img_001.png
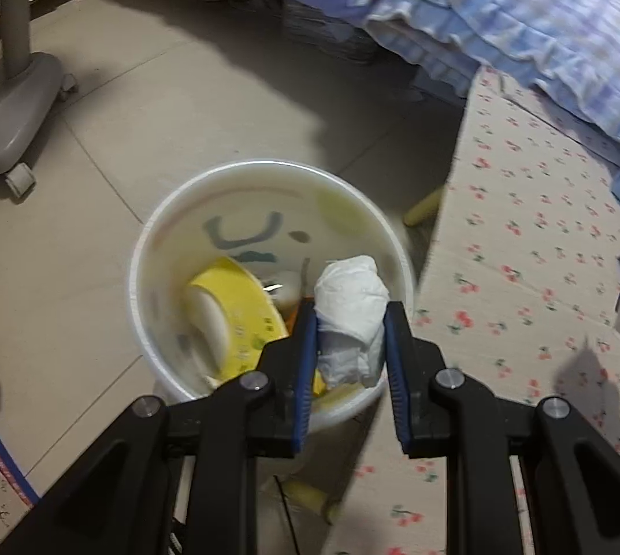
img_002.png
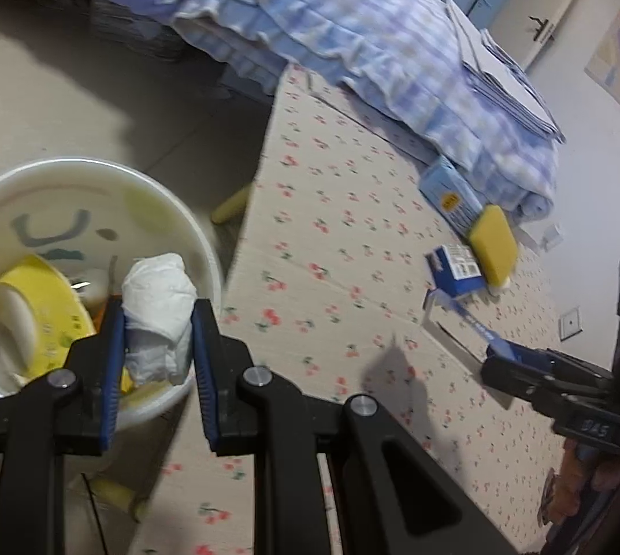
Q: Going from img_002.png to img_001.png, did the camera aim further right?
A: no
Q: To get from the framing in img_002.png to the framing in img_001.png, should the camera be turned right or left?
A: left
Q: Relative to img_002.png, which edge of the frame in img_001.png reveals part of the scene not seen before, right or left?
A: left
